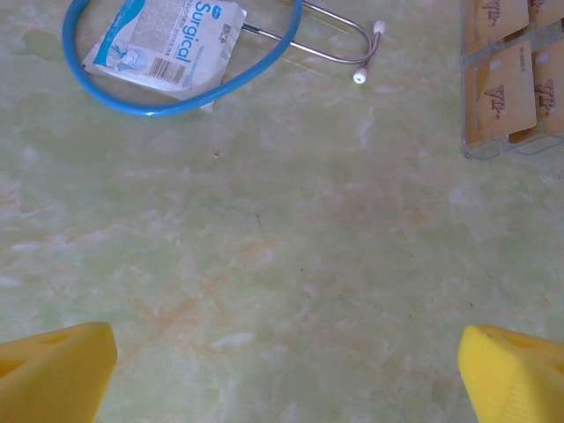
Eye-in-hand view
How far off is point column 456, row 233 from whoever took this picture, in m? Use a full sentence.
From the lens, point column 456, row 233 is about 0.288 m away.

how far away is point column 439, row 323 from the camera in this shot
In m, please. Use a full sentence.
Point column 439, row 323 sits 0.264 m from the camera.

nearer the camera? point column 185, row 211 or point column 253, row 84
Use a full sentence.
Between point column 185, row 211 and point column 253, row 84, the one that comes first in depth is point column 185, row 211.

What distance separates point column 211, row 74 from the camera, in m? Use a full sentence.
In this image, the depth of point column 211, row 74 is roughly 0.287 m.

